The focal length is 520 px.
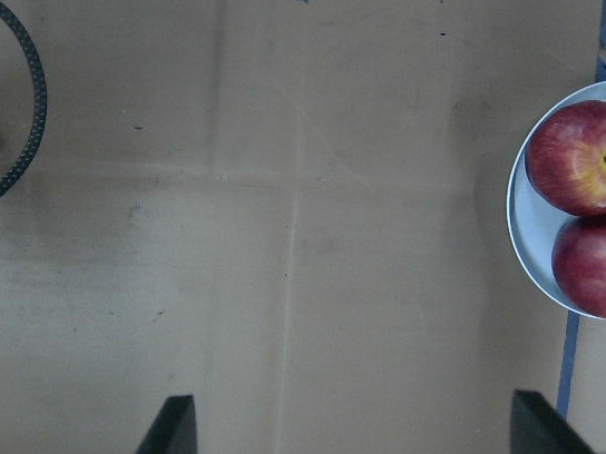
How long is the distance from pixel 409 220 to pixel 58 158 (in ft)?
0.886

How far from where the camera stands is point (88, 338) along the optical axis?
40.4 centimetres

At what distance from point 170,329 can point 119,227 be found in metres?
0.089

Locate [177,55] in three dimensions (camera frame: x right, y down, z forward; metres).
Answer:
(-0.093, -0.128, 0.383)

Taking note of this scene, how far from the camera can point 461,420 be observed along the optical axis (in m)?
0.425

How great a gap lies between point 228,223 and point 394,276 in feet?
0.448

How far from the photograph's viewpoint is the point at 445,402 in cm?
42.2

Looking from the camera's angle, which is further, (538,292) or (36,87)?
(538,292)

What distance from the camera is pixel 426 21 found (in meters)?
0.387

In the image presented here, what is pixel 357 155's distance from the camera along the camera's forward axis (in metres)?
0.397

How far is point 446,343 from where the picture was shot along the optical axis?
41.7 cm

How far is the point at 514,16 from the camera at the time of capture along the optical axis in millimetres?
389

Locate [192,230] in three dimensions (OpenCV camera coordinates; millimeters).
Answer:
(-85, 3, 398)

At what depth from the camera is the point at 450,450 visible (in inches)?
16.82

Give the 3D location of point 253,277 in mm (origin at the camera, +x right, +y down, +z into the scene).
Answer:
(-39, 39, 404)

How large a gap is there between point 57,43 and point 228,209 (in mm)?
173

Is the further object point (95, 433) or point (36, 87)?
point (95, 433)

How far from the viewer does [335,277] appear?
407 mm

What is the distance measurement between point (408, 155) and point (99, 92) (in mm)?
236

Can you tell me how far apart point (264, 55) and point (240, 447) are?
12.19 inches
